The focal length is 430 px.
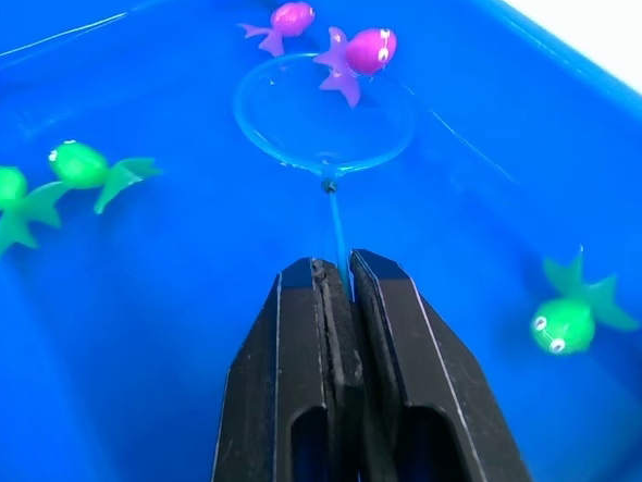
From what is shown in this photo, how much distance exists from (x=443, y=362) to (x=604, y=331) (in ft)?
0.361

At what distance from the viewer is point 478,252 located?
157 mm

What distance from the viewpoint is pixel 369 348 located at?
0.069 meters

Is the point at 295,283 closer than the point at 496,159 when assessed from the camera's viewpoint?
Yes

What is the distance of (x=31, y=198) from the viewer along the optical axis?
144mm

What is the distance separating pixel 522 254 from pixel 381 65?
0.092 meters

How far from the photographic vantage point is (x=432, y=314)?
7.0cm

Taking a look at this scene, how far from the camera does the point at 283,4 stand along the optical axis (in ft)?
0.648

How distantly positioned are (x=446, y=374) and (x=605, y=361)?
10.7 cm

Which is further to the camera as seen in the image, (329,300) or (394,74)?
(394,74)

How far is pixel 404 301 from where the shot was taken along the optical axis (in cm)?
7.1

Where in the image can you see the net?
[325, 121]

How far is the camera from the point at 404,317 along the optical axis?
0.068m

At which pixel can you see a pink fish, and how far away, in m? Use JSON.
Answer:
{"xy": [362, 52], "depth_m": 0.168}

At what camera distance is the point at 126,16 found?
19.0 centimetres

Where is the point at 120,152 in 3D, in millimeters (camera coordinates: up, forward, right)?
(35, 166, -80)

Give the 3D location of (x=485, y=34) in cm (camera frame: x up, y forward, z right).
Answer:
(7.1, 14.4, 5.6)

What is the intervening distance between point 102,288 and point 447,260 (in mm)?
119

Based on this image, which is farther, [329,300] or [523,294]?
[523,294]
